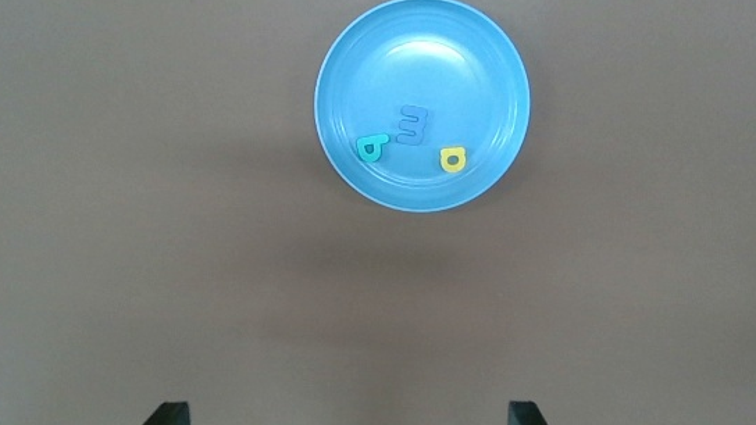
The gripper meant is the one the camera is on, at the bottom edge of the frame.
required lateral move for the blue plate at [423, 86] = right
tool-frame up/down offset to the blue plate (mm; positive means up) = 148
camera range to the blue plate (mm) = 508
